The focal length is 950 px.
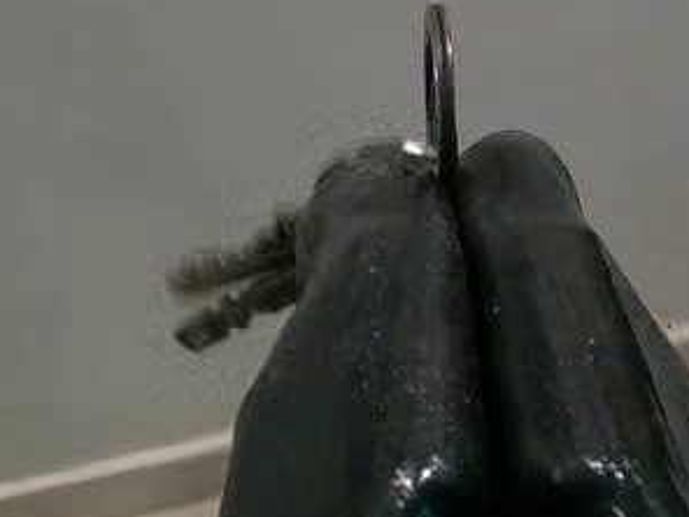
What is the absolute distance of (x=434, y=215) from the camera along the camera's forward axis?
0.260 feet

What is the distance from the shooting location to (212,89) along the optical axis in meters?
0.881

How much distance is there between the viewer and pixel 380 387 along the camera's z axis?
0.203ft

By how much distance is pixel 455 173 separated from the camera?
9.3 centimetres

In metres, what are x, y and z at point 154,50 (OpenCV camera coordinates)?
(-0.175, -0.193, 0.854)

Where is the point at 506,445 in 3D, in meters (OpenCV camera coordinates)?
(0.011, 0.012, 0.063)

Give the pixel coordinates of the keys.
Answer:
(243,268)

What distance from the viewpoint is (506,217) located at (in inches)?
3.10

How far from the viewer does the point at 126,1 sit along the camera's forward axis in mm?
828

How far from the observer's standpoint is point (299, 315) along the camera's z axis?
7.1 centimetres

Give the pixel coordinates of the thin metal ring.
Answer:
(438, 78)

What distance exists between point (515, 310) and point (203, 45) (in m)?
0.825

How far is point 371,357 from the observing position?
64mm
